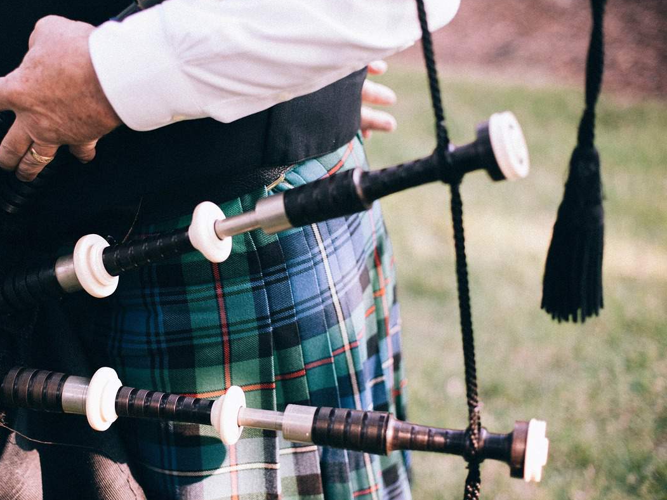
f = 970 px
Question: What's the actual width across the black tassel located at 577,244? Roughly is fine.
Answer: 4 centimeters

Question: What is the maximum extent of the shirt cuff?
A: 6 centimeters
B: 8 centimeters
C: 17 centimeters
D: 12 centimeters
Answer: B

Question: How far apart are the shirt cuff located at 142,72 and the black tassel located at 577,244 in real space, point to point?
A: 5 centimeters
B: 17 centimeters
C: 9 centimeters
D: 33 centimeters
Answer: D

